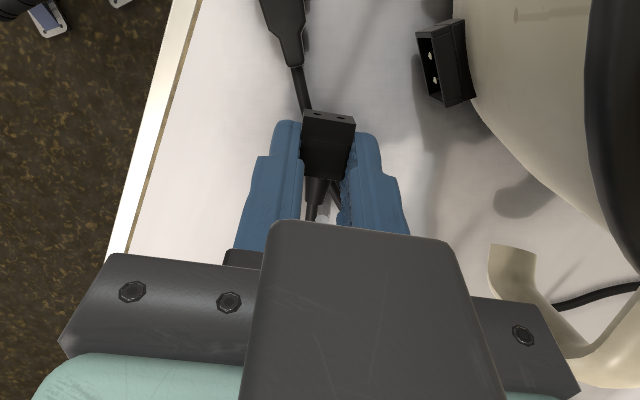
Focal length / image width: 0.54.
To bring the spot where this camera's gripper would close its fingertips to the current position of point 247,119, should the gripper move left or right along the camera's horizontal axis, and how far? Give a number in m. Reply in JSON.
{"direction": "left", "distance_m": 0.036}

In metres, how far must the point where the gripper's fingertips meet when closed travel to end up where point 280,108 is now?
0.033

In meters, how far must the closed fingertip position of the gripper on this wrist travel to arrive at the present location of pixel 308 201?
0.023

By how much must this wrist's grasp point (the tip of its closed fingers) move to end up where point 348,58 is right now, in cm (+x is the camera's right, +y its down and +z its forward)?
(1.2, -4.4, 0.4)

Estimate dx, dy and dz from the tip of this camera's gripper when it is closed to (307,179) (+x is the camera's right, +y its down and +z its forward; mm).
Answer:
(-7, 12, -1)

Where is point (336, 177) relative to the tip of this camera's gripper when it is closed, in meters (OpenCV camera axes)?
(0.006, 0.011, -0.005)

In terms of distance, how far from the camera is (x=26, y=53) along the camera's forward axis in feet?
3.023

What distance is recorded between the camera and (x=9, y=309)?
50.18 inches

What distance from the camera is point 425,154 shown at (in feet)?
0.595

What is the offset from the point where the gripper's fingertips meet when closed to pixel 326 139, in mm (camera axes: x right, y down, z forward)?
(2, -4, -12)

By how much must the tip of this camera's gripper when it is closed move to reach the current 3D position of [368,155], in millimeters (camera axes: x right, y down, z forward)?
(18, 4, -22)

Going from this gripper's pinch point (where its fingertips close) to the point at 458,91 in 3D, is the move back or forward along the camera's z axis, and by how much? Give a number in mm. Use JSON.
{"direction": "back", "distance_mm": 21}

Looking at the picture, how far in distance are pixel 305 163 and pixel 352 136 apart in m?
0.023

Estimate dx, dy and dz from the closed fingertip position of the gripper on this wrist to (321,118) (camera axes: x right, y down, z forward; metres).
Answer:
(0.000, -0.012, -0.016)

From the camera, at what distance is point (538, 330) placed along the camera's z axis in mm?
75

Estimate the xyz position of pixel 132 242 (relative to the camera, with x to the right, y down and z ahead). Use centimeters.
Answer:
(-10.5, 2.4, 19.8)

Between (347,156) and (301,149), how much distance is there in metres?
0.020

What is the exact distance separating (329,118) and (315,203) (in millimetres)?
39

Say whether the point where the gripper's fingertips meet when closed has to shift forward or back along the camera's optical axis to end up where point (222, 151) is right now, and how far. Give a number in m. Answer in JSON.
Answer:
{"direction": "forward", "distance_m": 0.020}

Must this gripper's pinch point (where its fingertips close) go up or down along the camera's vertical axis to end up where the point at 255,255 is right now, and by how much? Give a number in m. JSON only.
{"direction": "down", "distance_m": 0.035}
